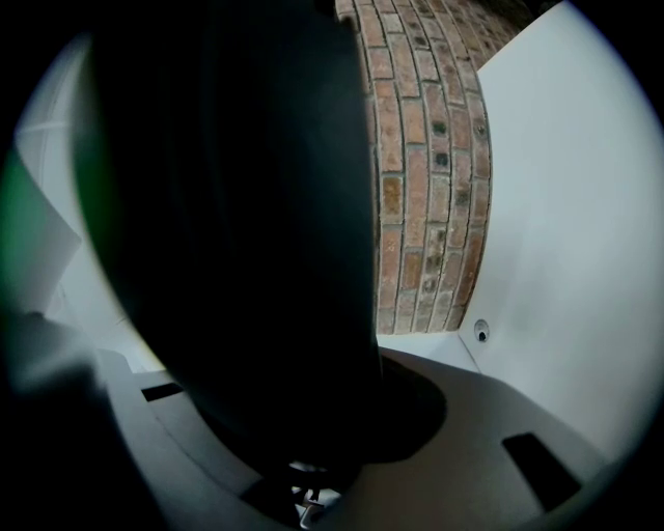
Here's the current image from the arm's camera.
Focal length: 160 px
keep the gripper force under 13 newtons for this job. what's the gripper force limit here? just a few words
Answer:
under 13 newtons
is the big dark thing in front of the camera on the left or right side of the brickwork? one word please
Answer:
left
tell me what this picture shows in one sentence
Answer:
a fisheye view with a large dark shape blocking much of the frame, with a brick surface, smooth white surfaces and a grey surface with dark rectangular patches around it.
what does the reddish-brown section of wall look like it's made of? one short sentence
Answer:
it looks like it's made of bricks with mortar between them.
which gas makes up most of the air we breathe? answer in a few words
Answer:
nitrogen gas
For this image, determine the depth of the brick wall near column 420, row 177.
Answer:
35.1 cm.
